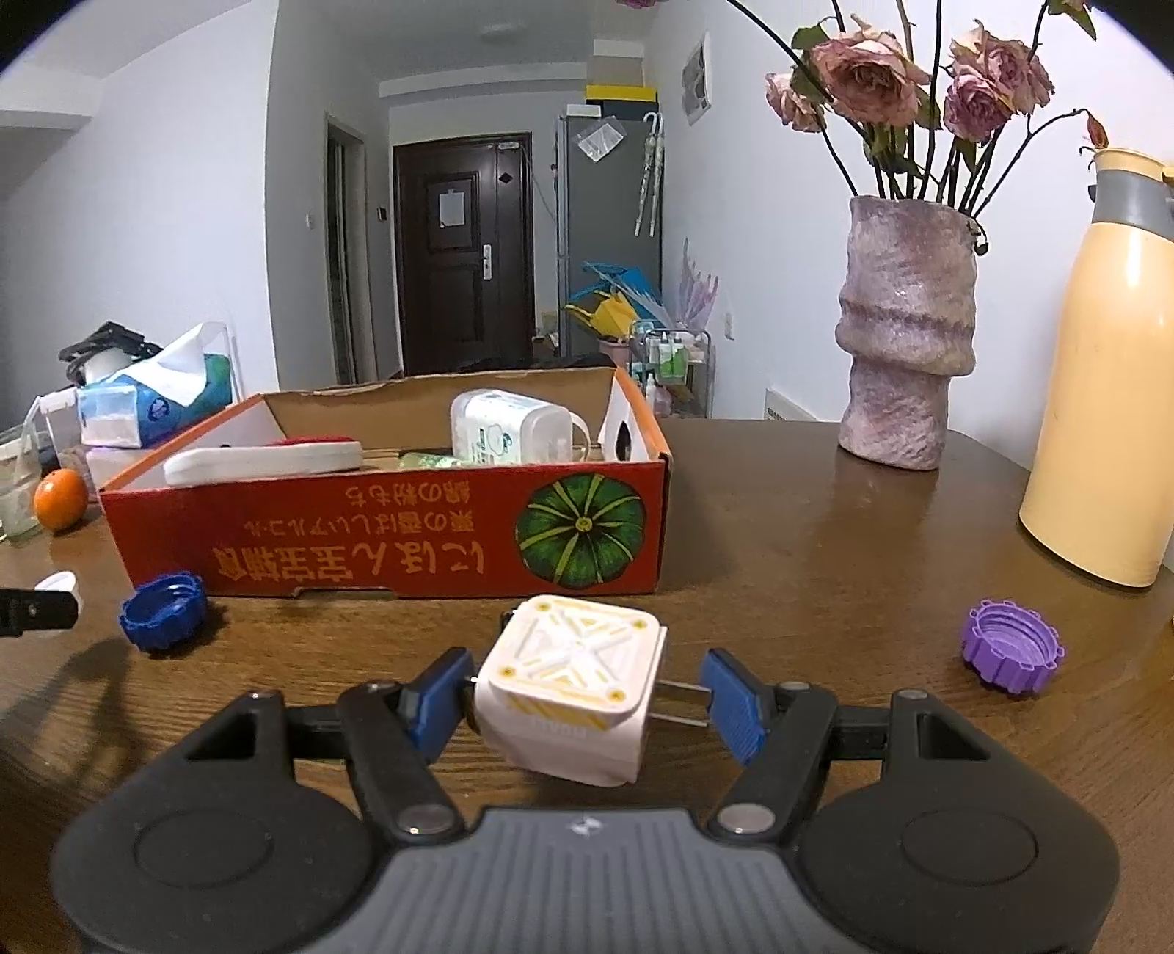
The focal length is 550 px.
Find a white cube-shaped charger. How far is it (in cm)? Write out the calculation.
Position in the image: (569, 690)
Edges: (480, 670), (649, 704)
Apparent size = √((649 - 480)² + (704 - 670)²) = 172 px
Physical size ≈ 3.9 cm
Depth = focal length × physical size / apparent size = 550 × 3.9 / 172 = 12.5 cm
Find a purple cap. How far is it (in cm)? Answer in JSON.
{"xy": [1013, 655], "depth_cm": 19.5}
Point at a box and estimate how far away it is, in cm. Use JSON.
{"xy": [382, 544], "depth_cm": 25.0}
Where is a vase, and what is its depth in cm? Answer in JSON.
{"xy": [907, 331], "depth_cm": 37.9}
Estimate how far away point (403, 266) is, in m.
4.094
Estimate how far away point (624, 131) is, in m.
2.354
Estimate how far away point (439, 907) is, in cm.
4.1
